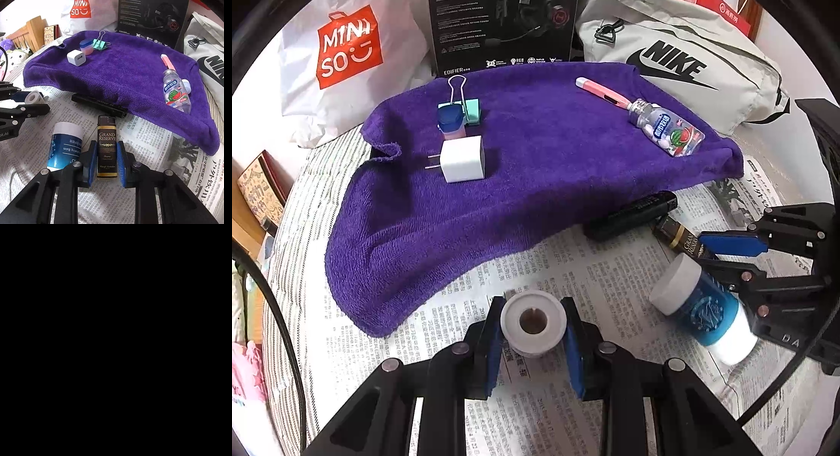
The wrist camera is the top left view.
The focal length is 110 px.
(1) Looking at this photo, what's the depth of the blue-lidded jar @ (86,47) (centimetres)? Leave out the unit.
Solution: 20.1
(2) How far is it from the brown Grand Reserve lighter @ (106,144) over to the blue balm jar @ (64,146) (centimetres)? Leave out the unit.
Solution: 4.4
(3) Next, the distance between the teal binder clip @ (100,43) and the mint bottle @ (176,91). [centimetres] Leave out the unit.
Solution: 20.6
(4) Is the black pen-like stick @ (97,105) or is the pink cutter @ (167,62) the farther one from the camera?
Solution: pink cutter
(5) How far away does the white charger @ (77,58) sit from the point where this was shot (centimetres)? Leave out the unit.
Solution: 18.1
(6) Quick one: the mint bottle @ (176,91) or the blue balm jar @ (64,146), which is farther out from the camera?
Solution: mint bottle
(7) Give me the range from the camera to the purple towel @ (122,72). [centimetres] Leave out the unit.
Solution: 18.8
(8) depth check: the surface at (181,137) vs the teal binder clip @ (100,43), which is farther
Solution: teal binder clip @ (100,43)
